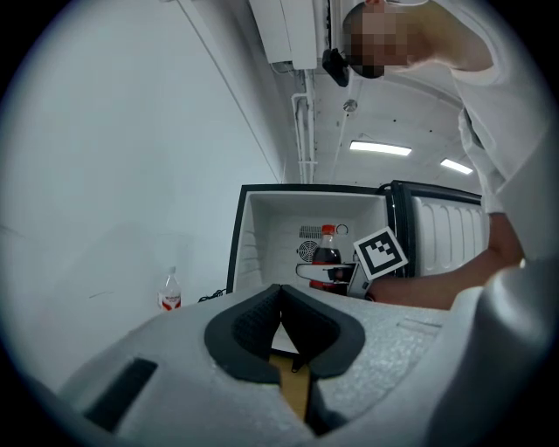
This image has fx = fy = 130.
**distance camera the bottle seen at (327, 256)
In meters, please. Roughly is fine.**
0.25

**What's the camera depth reading for pixel (307, 169)? In meters, please. Roughly is fine.**
2.92

**Pick the farther one: pixel (235, 291) or pixel (202, 253).**
pixel (202, 253)

**I'd like to know the distance between pixel (235, 291) and the bottle seen at (327, 256). In meters, please. Roughly is fine.**
0.26

